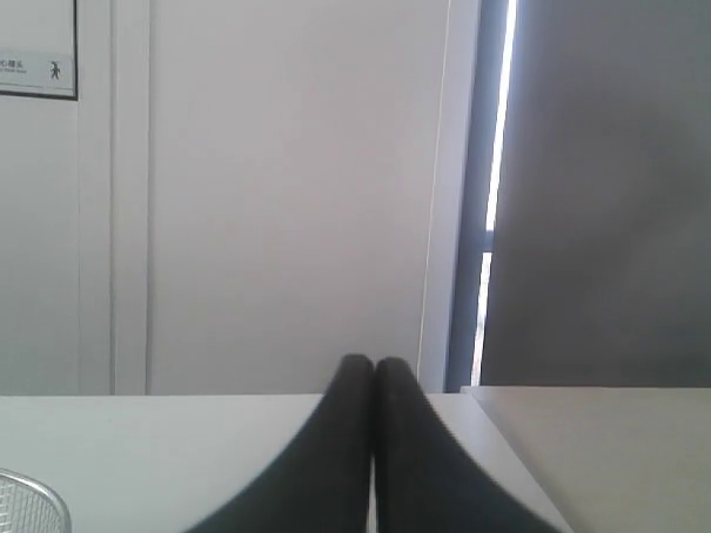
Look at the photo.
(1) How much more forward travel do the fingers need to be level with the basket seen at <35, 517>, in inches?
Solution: 9.0 inches
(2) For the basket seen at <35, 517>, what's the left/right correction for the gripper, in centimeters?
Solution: 24.3 centimeters left
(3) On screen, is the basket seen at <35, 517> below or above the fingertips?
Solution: below
